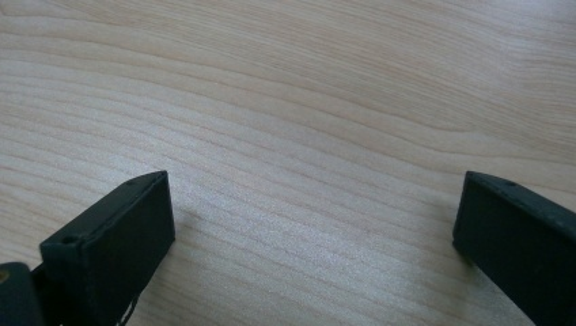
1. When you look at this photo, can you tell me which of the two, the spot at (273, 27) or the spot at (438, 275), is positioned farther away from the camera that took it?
The spot at (273, 27), it's more distant.
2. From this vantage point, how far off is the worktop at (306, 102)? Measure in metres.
About 0.122 meters from the camera.
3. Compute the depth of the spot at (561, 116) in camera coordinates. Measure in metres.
Roughly 0.118 meters.
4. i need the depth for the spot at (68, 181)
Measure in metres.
0.106 meters, roughly.
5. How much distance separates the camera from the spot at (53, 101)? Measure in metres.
I'd estimate 0.122 meters.
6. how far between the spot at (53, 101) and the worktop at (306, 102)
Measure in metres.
That's roughly 0.105 meters.
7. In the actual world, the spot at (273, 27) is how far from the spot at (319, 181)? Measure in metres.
It comes to 0.082 meters.
